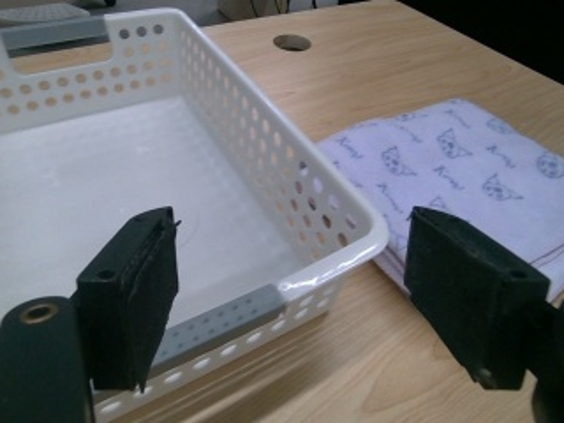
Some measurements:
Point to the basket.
(x=323, y=265)
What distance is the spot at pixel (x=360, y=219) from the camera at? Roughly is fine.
192 millimetres.
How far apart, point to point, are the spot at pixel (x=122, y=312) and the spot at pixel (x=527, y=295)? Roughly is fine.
71 millimetres.
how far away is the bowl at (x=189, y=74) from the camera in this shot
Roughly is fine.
Bowl not found.
